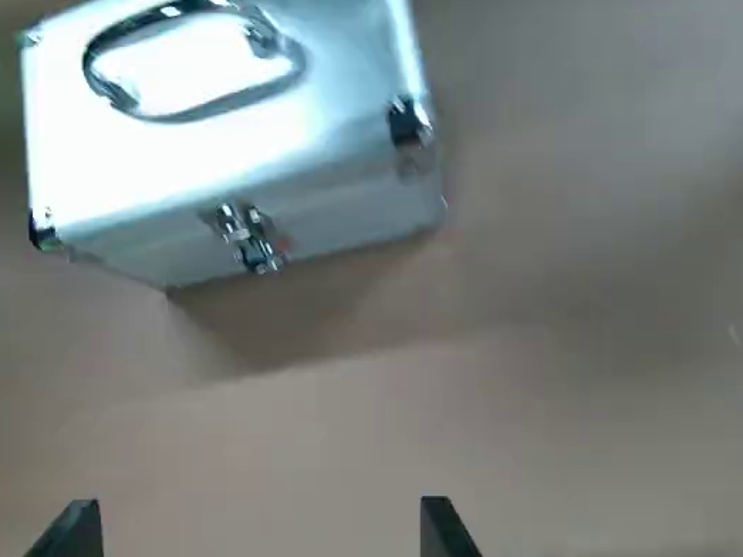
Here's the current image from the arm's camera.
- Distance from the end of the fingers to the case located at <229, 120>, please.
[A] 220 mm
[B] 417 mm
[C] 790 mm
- [A] 220 mm
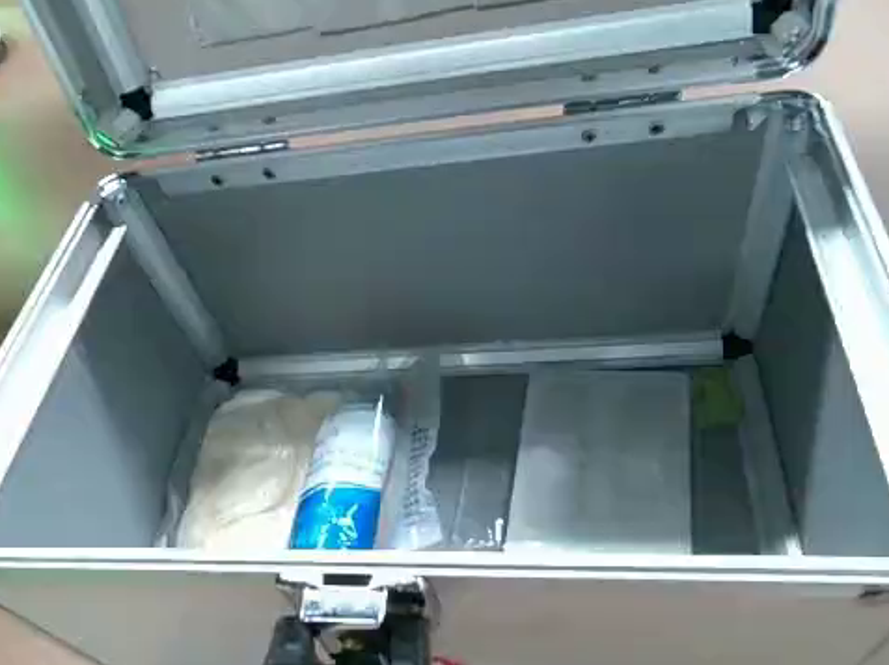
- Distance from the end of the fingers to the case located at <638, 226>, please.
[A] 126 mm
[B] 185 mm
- [B] 185 mm
